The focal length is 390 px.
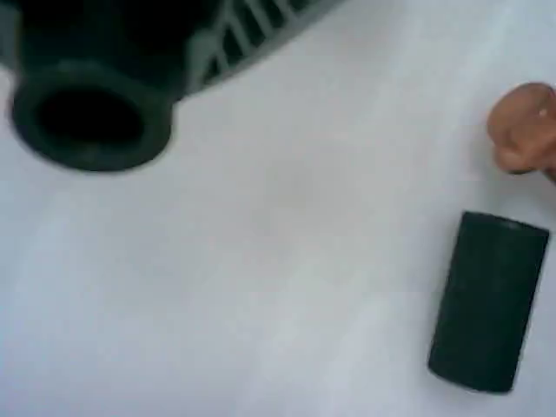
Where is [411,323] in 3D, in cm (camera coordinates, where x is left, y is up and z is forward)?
(-5.9, -5.2, 17.0)

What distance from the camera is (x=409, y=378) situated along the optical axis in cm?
16.7

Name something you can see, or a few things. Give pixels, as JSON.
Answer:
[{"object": "black sleeve", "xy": [489, 304]}]

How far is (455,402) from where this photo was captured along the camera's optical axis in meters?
0.163

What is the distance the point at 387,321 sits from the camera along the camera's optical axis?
0.560 feet

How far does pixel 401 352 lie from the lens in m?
0.168

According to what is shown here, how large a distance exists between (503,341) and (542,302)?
3.9cm

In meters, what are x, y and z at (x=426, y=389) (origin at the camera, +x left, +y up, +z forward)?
(-0.064, -0.078, 0.165)

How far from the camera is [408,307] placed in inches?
6.74

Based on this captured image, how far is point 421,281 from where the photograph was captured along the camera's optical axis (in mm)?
172

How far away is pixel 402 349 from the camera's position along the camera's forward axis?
16.8 centimetres

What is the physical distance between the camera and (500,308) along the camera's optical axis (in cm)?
14.5
